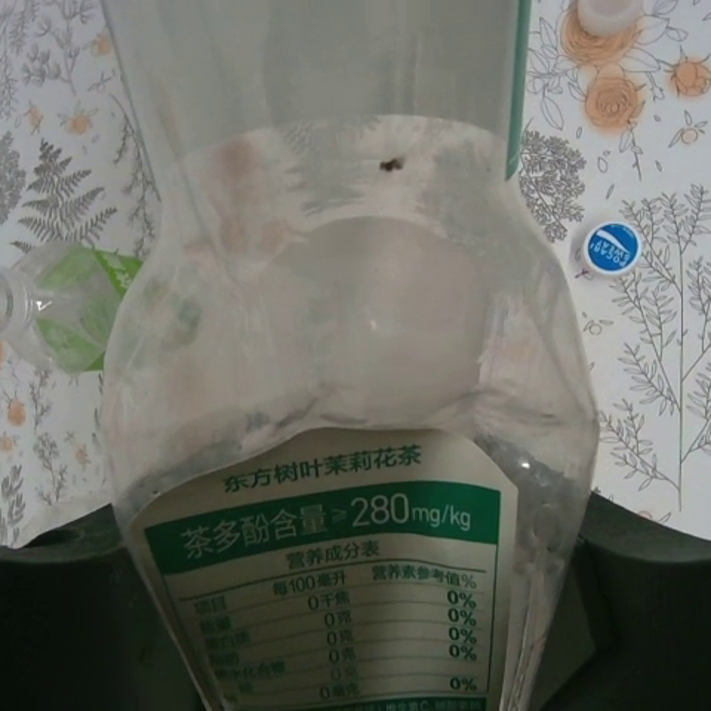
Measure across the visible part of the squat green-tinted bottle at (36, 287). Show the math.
True span ≈ 5.7 cm
Edge pixels: (20, 355), (48, 243)
Span in the image = √((48 − 20)² + (355 − 243)²) = 115 px
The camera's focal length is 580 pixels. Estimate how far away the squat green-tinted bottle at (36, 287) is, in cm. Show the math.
Depth = focal length × true span ÷ span in the image = 580 × 5.7 ÷ 115 = 28.7 cm
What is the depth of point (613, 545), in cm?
6.8
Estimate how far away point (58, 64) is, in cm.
42.9
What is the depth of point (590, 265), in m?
0.317
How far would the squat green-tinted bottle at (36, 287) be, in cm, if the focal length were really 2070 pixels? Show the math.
Depth = focal length × true span ÷ span in the image = 2070 × 5.7 ÷ 115 = 102.6 cm
